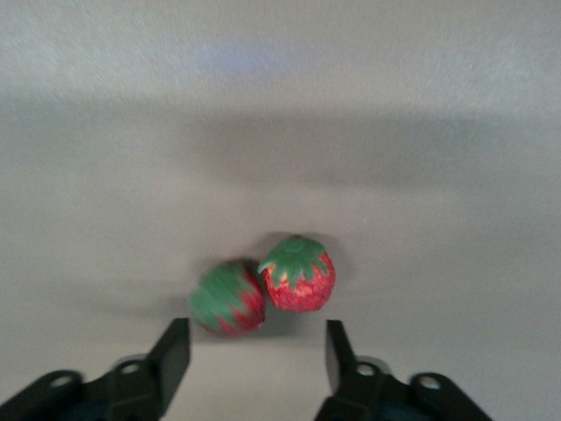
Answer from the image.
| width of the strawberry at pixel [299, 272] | 3 centimetres |
